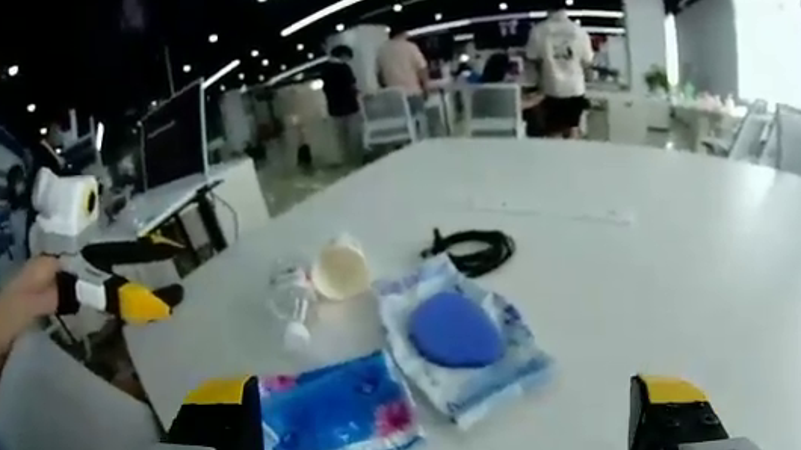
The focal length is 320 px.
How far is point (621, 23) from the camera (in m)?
3.848
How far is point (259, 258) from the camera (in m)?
0.510
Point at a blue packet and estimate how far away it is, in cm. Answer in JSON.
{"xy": [348, 413], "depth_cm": 22.6}
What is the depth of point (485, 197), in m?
0.614
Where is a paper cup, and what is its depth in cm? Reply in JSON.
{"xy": [340, 271], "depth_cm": 37.7}
